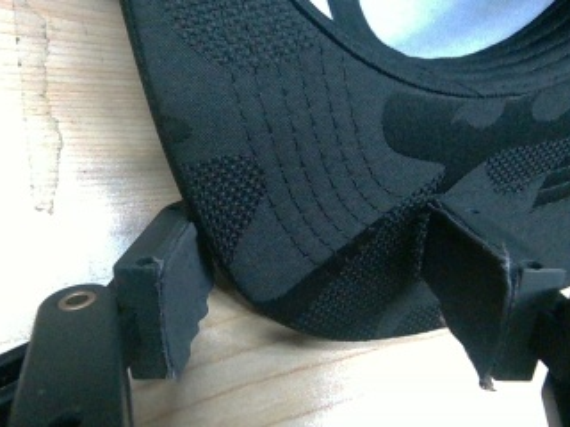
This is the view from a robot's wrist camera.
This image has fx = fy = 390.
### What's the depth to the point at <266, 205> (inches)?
3.2

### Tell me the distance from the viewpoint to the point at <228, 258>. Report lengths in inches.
3.3

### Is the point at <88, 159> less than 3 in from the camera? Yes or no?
no

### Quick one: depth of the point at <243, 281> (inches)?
3.4

